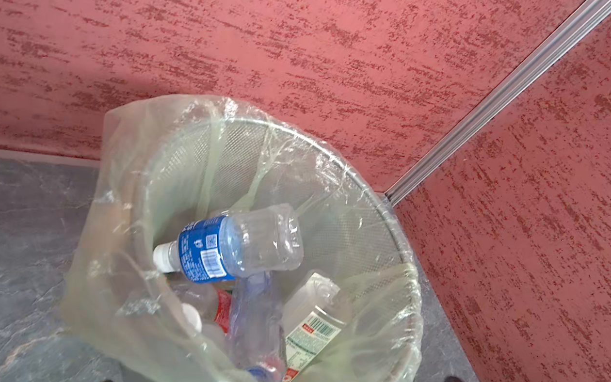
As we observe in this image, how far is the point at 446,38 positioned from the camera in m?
0.61

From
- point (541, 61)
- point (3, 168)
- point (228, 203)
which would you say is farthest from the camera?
point (541, 61)

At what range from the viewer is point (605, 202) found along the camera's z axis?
637 millimetres

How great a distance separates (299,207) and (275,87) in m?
0.23

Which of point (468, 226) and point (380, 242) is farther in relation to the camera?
point (468, 226)

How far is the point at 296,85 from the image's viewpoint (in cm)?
56.8

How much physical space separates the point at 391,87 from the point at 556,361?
0.59 metres

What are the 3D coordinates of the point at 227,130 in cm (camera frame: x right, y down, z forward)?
(-7.8, -5.5, 31.9)

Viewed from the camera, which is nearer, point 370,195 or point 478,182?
point 370,195

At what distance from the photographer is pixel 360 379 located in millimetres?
239

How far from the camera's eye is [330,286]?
14.98 inches

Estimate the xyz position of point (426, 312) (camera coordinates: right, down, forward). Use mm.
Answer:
(269, 257, 748)

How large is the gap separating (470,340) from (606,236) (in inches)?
13.28

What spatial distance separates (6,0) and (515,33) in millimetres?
788

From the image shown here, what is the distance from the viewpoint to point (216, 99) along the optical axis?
11.92 inches

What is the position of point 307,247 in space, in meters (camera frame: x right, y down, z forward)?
(0.001, 0.071, 0.426)

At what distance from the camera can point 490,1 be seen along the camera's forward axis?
58.0 cm

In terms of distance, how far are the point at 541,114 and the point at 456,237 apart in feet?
0.99

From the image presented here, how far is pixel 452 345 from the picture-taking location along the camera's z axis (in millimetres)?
728

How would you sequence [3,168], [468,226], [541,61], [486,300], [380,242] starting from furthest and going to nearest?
[468,226]
[486,300]
[541,61]
[3,168]
[380,242]

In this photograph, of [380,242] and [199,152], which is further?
[380,242]

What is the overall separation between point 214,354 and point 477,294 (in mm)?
778

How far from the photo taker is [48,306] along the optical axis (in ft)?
1.23
